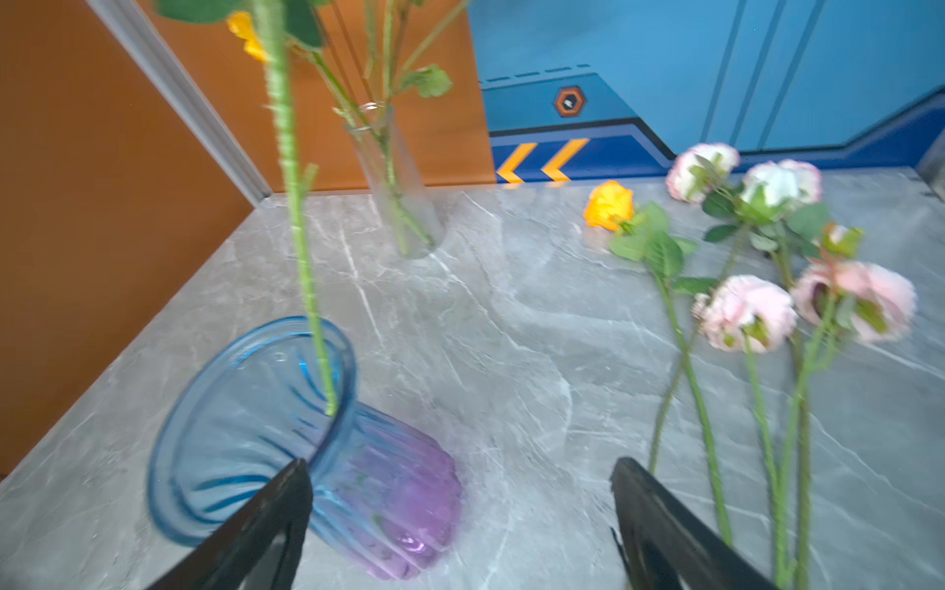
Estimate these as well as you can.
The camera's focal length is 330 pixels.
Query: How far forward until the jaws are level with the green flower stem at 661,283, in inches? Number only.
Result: 11.2
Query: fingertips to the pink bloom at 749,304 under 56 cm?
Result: Yes
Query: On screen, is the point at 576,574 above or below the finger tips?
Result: Below
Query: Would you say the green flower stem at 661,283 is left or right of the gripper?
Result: right
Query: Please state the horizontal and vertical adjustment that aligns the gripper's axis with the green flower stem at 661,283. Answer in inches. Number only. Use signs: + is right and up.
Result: 9.4, -3.4
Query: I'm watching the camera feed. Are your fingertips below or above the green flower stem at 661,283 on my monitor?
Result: Below
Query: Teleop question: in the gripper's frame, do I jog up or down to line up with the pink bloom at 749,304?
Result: down
